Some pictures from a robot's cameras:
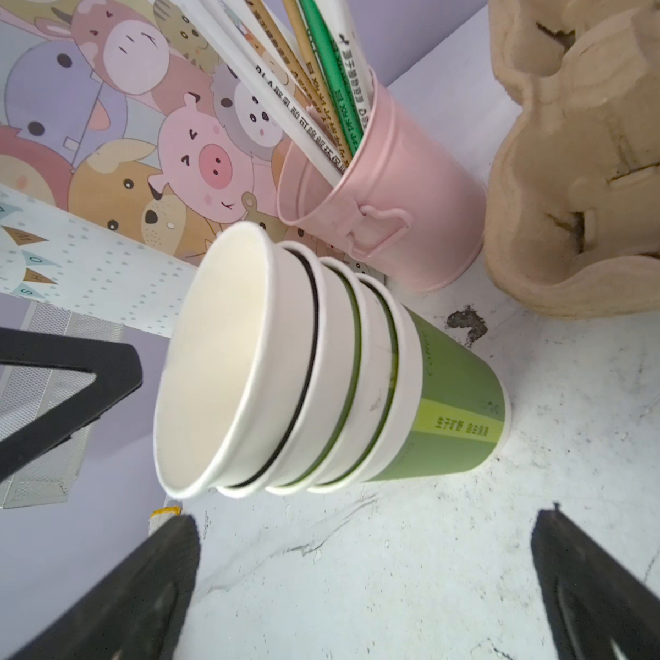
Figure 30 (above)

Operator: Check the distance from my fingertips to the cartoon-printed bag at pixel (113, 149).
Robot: 19 cm
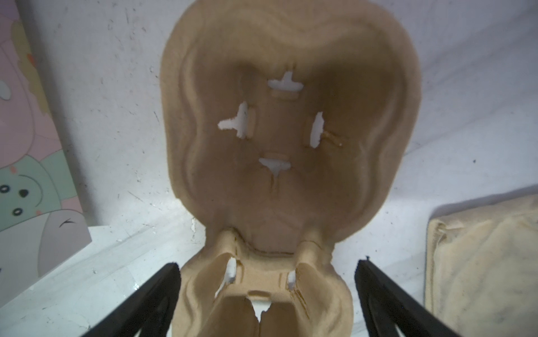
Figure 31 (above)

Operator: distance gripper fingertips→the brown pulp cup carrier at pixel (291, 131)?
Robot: 8 cm
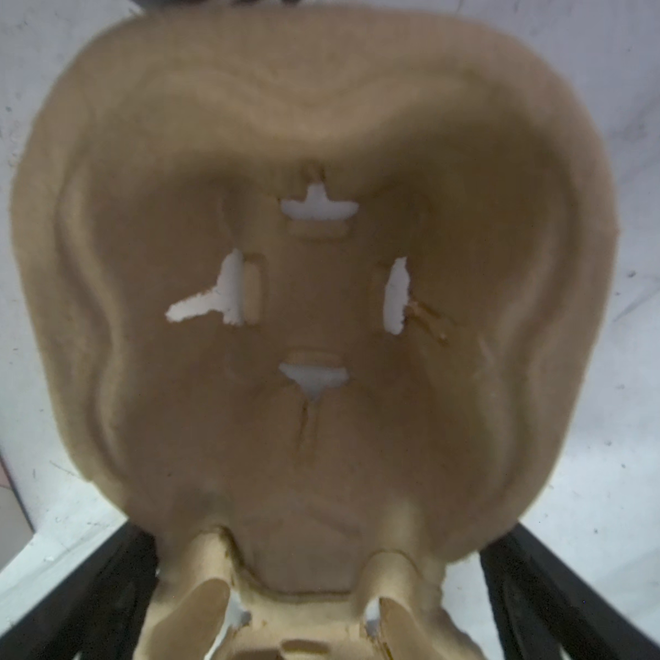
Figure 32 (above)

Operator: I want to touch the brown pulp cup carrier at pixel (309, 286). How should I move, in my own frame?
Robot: 0 cm to the left; 5 cm up; 4 cm forward
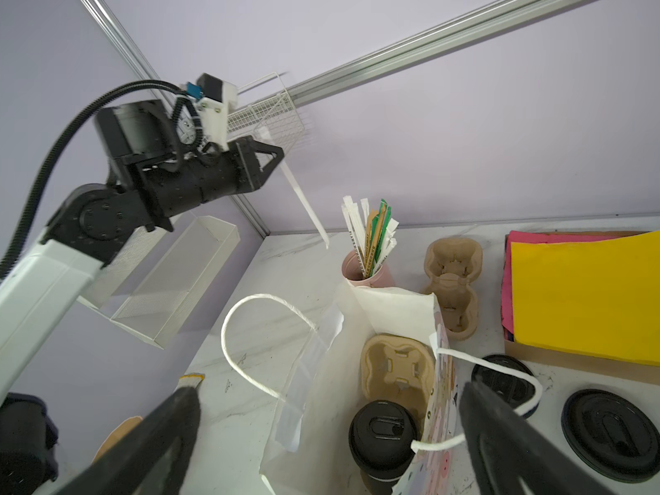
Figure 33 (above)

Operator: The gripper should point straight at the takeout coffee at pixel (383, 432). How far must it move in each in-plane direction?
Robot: 7 cm to the right; 26 cm down
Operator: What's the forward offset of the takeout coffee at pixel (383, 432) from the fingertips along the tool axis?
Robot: 14 cm
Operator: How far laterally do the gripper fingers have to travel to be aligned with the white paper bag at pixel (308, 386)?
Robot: 2 cm to the left
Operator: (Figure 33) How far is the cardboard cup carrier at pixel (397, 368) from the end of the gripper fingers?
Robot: 38 cm
